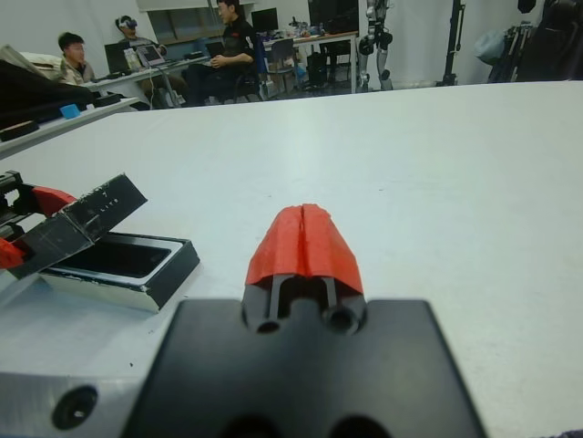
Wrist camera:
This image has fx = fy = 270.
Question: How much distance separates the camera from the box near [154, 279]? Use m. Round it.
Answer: 0.17 meters

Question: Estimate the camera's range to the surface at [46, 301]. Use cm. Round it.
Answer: 20 centimeters

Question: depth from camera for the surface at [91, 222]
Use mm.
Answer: 176 millimeters

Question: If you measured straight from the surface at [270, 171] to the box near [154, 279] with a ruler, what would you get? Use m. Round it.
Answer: 0.19 meters

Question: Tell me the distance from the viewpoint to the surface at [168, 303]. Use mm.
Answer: 178 millimeters

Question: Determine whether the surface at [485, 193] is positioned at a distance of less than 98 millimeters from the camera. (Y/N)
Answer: N

